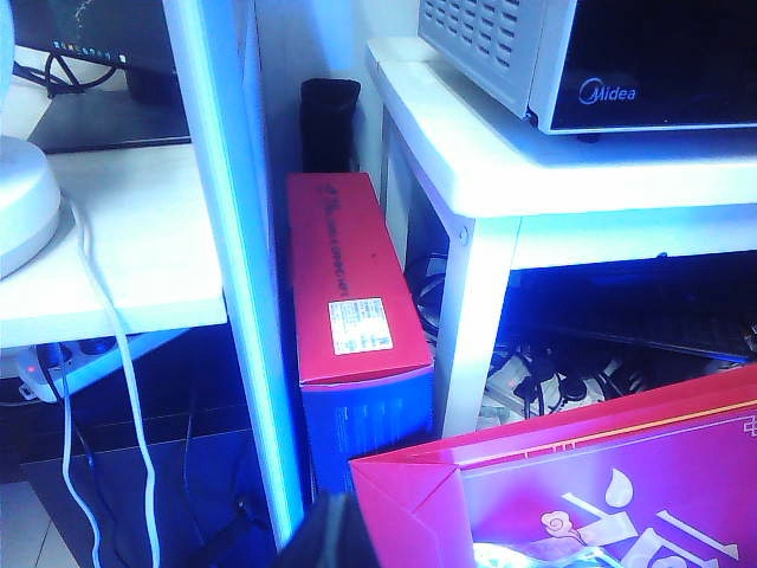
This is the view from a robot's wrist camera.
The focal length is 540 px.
how far is the microwave @ (591, 59) away from the gripper tips
In cm, please.
Answer: 31.7 centimetres
